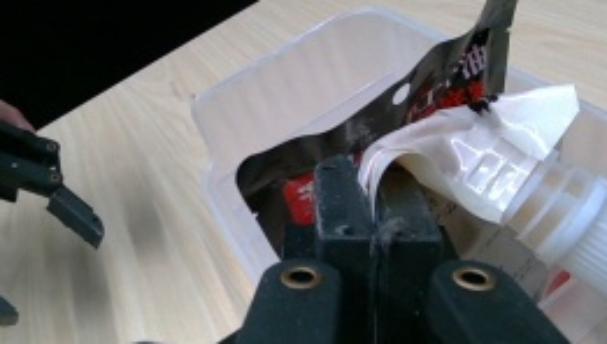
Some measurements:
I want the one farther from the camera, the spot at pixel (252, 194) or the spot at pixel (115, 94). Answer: the spot at pixel (115, 94)
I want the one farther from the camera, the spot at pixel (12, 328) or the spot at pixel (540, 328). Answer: the spot at pixel (12, 328)
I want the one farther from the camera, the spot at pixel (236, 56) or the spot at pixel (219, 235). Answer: the spot at pixel (236, 56)
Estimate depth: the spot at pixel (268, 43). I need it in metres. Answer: 0.507 m
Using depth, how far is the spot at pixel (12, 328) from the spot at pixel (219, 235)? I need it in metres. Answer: 0.154 m
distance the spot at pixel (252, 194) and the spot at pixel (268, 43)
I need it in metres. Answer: 0.377 m
